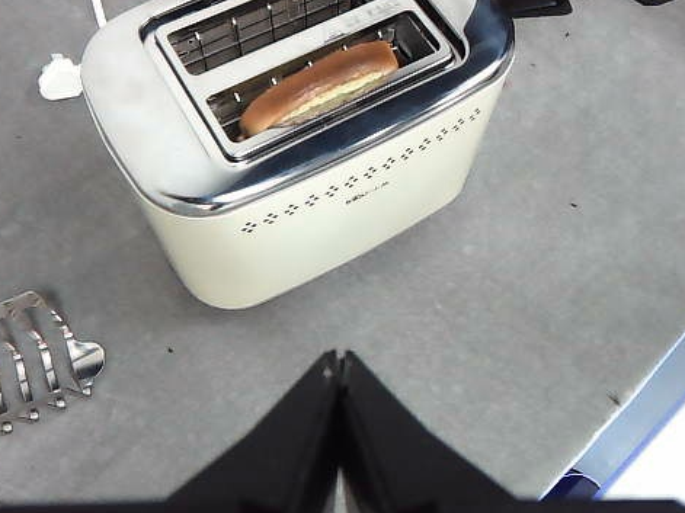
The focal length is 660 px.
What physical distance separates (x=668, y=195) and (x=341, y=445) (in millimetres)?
540

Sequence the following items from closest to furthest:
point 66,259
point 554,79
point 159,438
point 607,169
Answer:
point 159,438 < point 66,259 < point 607,169 < point 554,79

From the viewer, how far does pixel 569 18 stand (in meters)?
0.647

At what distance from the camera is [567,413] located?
0.490m

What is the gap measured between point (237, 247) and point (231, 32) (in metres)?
0.142

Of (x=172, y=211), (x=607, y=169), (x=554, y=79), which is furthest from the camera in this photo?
(x=554, y=79)

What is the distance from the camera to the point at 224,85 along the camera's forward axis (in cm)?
37.8

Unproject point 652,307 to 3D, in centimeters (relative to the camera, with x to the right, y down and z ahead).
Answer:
(24.5, 4.0, 52.7)

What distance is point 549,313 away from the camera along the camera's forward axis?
0.522 m

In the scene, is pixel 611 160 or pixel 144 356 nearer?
pixel 144 356

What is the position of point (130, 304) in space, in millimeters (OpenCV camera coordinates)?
(-164, 37, 511)

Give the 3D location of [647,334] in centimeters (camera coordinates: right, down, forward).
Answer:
(23.6, 6.1, 51.7)

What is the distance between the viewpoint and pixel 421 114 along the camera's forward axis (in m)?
0.378

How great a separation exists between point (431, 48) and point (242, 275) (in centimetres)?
18.9

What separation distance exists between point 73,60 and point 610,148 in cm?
49.1

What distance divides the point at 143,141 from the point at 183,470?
0.237 m

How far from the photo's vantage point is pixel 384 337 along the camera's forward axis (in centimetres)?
50.9

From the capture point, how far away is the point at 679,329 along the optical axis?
0.520m

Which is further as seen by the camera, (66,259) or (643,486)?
(66,259)

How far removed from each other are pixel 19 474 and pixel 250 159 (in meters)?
0.284

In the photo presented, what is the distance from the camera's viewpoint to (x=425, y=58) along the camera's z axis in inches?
15.40

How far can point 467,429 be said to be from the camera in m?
0.483
